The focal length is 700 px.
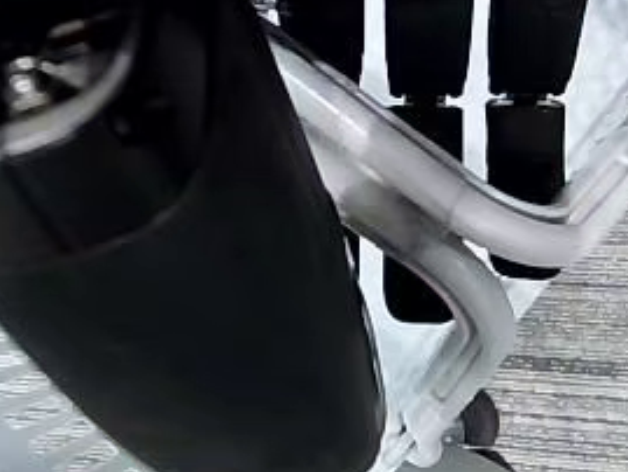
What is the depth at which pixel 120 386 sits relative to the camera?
6.9cm

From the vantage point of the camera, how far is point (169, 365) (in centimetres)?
6.7

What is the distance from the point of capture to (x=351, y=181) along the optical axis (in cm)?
10.1

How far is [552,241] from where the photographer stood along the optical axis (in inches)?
4.47

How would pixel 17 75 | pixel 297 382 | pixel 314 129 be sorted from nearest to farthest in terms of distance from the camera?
pixel 17 75 → pixel 297 382 → pixel 314 129

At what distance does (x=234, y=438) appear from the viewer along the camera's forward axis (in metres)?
0.079

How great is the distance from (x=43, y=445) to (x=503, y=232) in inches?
10.19

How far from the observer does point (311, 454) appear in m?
0.087

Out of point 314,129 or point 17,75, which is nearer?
point 17,75

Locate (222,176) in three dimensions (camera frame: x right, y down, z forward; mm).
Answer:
(-7, -5, 56)

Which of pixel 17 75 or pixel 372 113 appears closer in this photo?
pixel 17 75

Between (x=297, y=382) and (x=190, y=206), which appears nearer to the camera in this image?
(x=190, y=206)

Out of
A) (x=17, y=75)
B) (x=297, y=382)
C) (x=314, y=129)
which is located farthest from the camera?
(x=314, y=129)

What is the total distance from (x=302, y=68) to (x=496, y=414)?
1.563 ft

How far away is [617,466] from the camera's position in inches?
19.88

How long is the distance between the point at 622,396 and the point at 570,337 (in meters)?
0.054

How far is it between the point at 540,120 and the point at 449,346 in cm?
4.8

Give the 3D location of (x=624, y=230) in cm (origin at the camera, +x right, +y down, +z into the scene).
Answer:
(23.3, -0.5, 51.0)

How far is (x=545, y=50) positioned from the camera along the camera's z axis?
0.118m

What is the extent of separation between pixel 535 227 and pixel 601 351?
0.446 m

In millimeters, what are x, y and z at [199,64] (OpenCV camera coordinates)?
(-8, -13, 53)

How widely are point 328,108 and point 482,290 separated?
0.040 m

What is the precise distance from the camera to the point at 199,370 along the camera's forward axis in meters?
0.069
